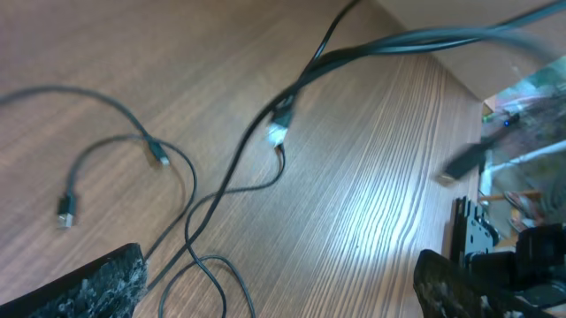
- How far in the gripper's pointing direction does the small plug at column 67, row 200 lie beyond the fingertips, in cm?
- ~15.3 centimeters
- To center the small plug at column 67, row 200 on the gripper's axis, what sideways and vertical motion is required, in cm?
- 20.4 centimeters to the left; 8.0 centimeters down
